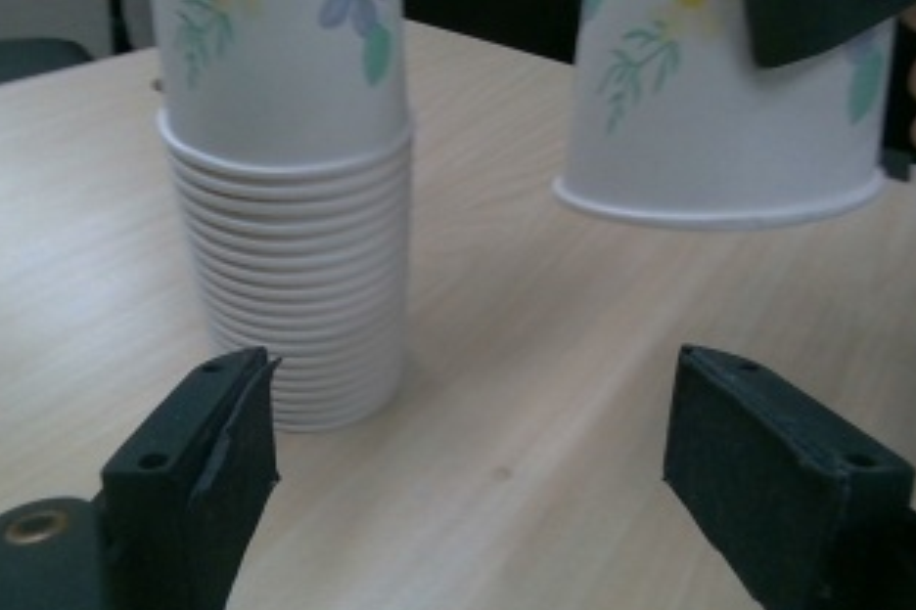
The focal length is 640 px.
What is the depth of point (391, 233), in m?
0.191
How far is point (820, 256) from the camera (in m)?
0.327
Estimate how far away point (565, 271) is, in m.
0.306
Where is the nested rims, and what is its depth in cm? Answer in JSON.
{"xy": [286, 306], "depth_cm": 19.0}
